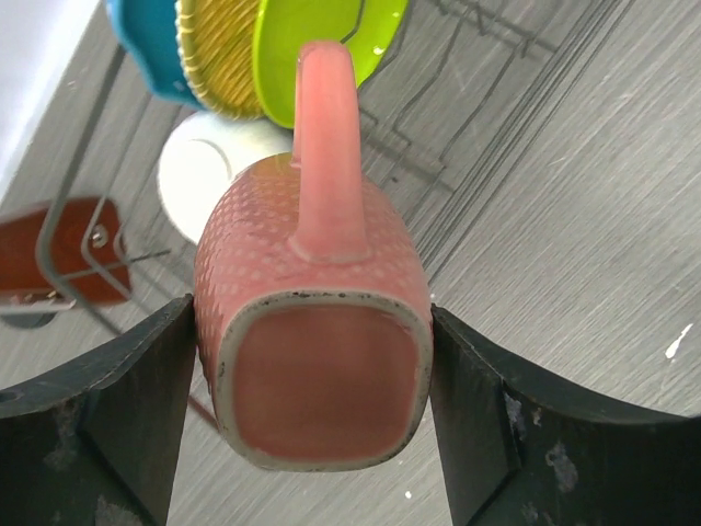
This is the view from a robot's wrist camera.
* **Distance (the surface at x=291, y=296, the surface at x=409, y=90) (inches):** 12
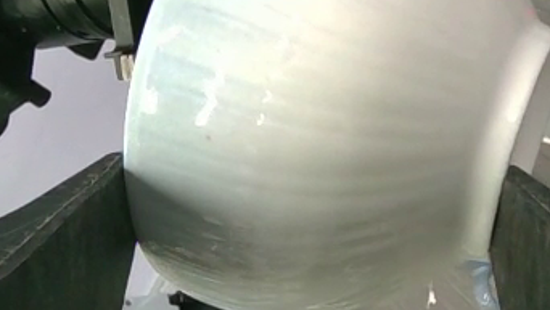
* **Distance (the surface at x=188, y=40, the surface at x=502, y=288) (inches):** 3
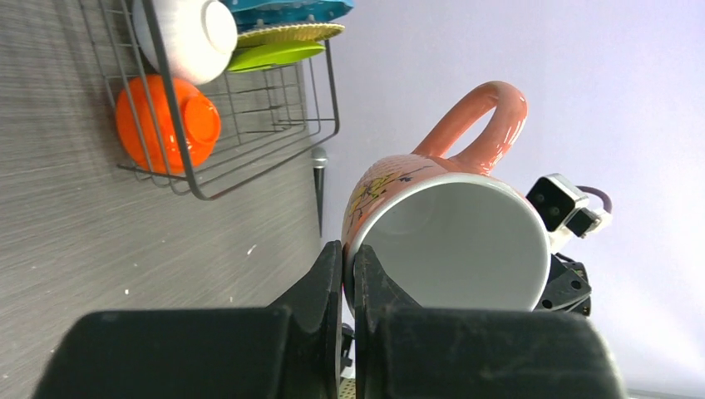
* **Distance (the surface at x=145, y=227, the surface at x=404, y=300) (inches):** 16
